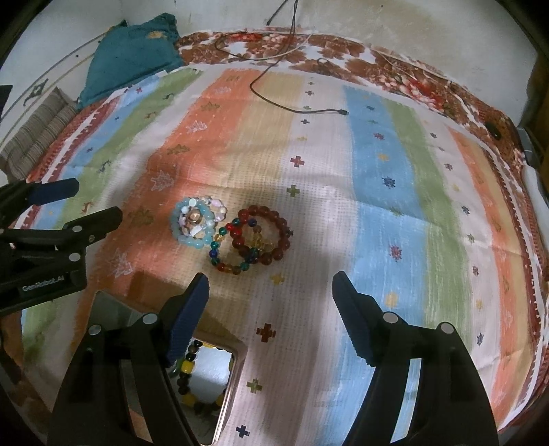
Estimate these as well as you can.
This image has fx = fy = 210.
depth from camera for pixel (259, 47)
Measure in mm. Approx. 517 millimetres
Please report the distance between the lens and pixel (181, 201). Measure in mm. Approx. 255 millimetres
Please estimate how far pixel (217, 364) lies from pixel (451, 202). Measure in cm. Approx. 42.1 centimetres
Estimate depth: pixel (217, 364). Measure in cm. Approx. 16.6 centimetres
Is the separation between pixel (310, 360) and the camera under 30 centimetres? Yes
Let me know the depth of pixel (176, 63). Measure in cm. Approx. 47.9 centimetres
